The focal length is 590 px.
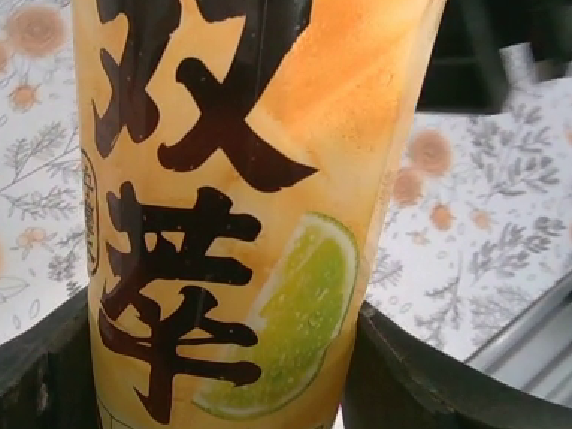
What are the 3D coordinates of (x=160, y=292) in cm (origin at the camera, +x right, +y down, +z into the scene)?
(-2.0, 1.2, 9.2)

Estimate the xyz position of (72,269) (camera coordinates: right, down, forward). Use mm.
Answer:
(-143, 37, 378)

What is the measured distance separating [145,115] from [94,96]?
1.0 centimetres

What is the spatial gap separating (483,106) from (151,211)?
18.9 cm

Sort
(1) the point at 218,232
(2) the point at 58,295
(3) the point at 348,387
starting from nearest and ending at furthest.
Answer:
1. (1) the point at 218,232
2. (3) the point at 348,387
3. (2) the point at 58,295

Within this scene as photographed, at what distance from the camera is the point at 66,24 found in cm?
42.1

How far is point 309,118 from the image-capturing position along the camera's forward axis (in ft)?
0.264

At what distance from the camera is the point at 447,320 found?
0.469m

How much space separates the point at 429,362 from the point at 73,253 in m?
0.330

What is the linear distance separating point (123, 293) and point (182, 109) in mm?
34

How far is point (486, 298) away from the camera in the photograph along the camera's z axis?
0.487m

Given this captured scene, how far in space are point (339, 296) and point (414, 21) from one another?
44 millimetres

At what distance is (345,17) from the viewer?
0.076m

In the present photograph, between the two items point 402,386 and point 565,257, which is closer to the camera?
point 402,386

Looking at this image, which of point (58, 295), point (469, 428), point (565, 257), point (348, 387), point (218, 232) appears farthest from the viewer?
point (565, 257)

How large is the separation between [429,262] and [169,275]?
0.409 metres

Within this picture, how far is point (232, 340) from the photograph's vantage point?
94mm

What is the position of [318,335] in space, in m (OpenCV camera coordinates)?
(0.005, 0.020, 0.100)

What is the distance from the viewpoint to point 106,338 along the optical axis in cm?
10.2

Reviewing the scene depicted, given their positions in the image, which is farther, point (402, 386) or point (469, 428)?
point (402, 386)

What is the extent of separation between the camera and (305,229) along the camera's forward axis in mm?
88

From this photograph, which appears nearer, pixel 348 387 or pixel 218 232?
pixel 218 232

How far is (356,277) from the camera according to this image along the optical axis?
9.9 centimetres
